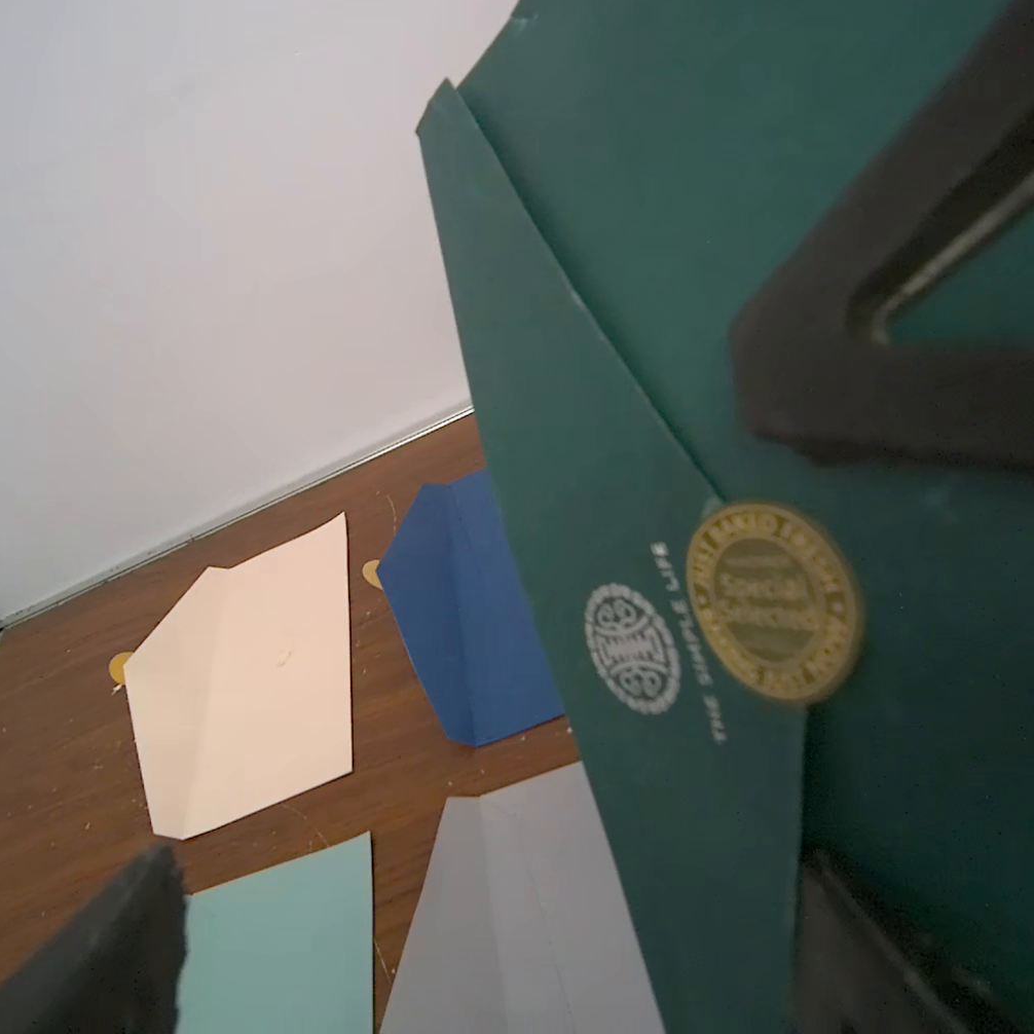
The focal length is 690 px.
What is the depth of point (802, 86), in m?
0.084
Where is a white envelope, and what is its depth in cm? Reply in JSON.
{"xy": [238, 676], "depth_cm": 47.3}
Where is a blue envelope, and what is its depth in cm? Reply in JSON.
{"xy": [450, 582], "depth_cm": 45.4}
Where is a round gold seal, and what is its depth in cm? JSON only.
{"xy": [773, 590], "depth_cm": 8.6}
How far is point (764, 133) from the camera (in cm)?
8.8
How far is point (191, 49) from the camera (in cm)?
45.7
